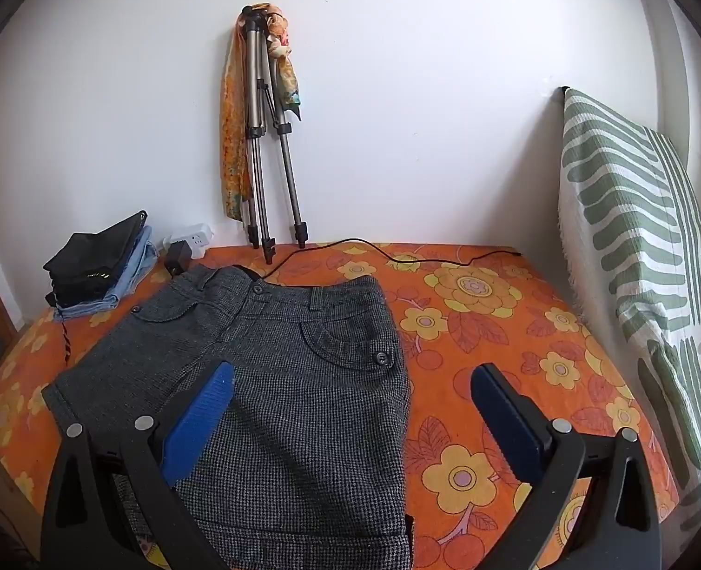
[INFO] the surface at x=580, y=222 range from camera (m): 0.405
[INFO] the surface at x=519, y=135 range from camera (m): 0.490
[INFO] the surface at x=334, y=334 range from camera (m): 0.362
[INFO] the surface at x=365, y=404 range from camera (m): 0.250
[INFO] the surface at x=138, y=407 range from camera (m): 0.226
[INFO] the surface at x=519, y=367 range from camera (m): 0.316
